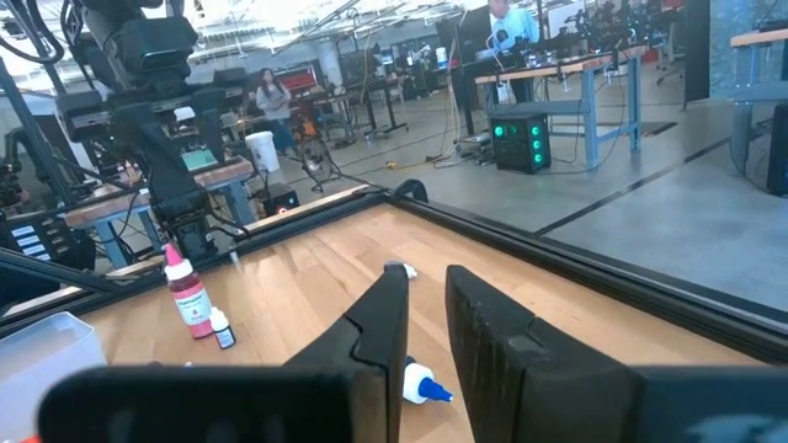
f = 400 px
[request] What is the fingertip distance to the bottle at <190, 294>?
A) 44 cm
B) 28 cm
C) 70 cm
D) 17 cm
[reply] A
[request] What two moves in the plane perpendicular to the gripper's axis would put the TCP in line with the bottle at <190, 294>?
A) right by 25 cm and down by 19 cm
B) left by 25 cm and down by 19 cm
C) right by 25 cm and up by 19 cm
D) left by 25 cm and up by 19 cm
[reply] B
